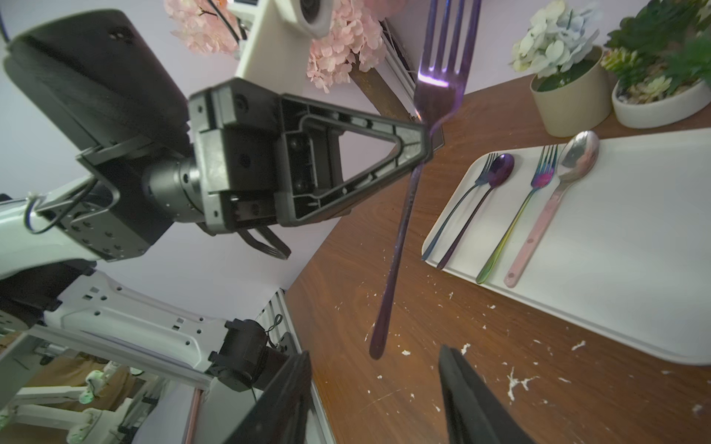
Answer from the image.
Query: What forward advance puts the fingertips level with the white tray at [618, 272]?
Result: approx. 124 mm
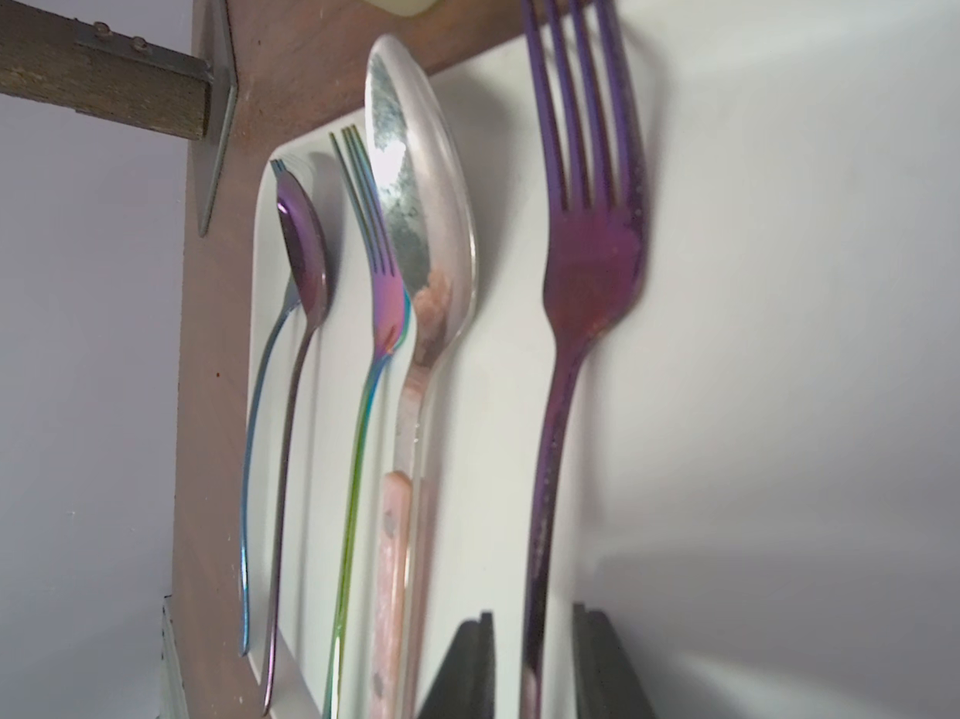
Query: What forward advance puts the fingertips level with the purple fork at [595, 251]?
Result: approx. 25 mm
